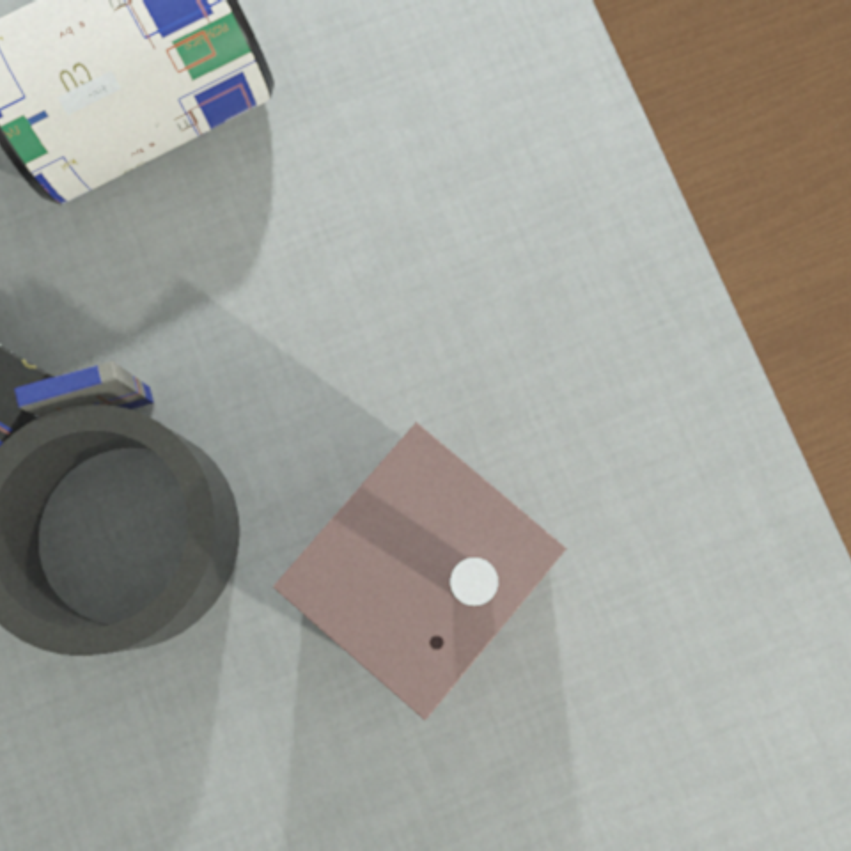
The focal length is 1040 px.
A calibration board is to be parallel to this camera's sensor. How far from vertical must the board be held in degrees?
80 deg.

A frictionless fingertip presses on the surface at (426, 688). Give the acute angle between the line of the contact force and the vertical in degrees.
0 deg.

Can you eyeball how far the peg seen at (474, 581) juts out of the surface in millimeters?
51 millimeters.

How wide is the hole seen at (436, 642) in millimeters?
5 millimeters.

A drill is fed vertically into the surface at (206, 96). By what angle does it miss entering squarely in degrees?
71 deg.

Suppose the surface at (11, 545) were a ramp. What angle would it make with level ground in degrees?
90 deg.

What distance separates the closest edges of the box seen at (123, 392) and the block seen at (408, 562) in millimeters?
103 millimeters.

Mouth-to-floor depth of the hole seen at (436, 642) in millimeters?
4 millimeters.

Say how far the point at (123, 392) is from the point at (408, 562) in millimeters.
147 millimeters.

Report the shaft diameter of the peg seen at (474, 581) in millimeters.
14 millimeters.

